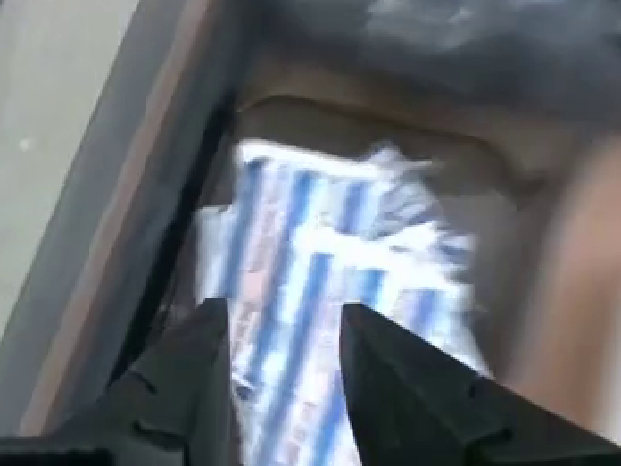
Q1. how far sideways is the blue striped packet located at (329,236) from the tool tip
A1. 0.9 in to the right.

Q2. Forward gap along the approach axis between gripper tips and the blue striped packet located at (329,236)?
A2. 3.8 in.

